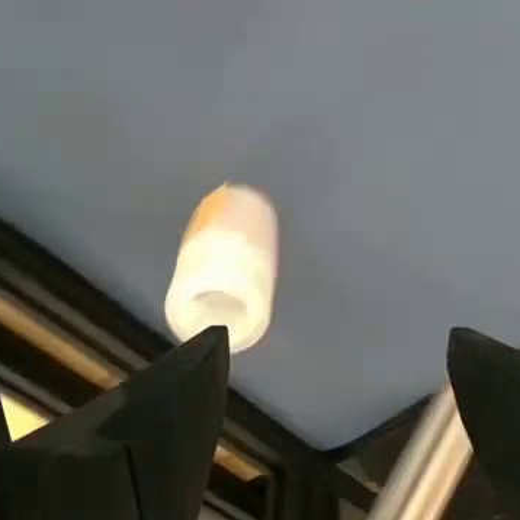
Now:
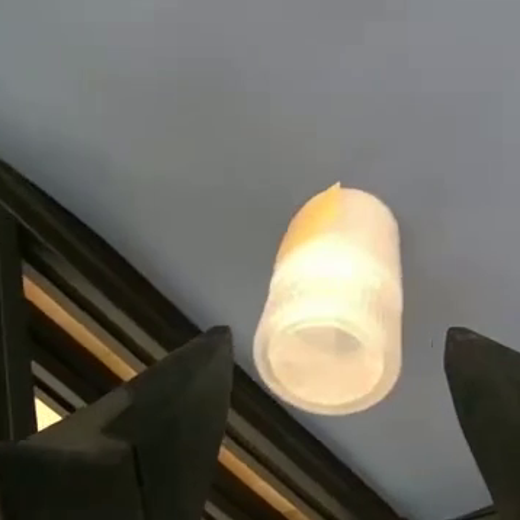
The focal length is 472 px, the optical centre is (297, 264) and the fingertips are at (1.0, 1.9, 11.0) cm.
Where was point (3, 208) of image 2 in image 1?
out of view
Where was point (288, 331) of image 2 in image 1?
[190, 297]
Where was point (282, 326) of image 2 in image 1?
[185, 293]
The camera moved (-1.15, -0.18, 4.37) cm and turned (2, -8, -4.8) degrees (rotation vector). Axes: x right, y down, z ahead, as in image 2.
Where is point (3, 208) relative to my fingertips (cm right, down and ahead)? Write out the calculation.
Same point in image 1: out of view, so can't triangulate
Estimated depth ≈ 15.3 cm
Right of the camera = (x - centre x) * depth / focal length = (3 - 297) * 15.3 / 472 = -9.5 cm
Down from the camera = (y - centre y) * depth / focal length = (208 - 264) * 15.3 / 472 = -1.8 cm
Offset = (right, down, depth) - fingertips = (-9.5, -1.8, 15.3) - (1.0, 1.9, 11.0) = (-10.5, -3.7, 4.3) cm
Between the fingers? no
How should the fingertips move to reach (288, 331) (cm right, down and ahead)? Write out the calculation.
Same point in image 1: (190, 297)
Lens distortion: small
Without the rotation = (190, 297) rotated by (-2, 8, 4.8) degrees = (254, 307)
Disparity in x = 254 - 288 = -34 px
Pixels from centre = 254 - 297 = -43 px
Depth = (focal length * move right - pixels from centre * move ahead) / disparity = (472 * (-1.15) - (-43) * 4.37) / (-34) = (-542.8 - (-187.91)) / (-34) = -354.89 / (-34) = 10.4 cm
Right of the camera = (x - centre x) * depth / focal length = (288 - 297) * 10.4 / 472 = -0.2 cm
Down from the camera = (y - centre y) * depth / focal length = (331 - 264) * 10.4 / 472 = 1.5 cm
Offset = (right, down, depth) - fingertips = (-0.2, 1.5, 10.4) - (1.0, 1.9, 11.0) = (-1.2, -0.4, -0.6) cm
Between the fingers? yes
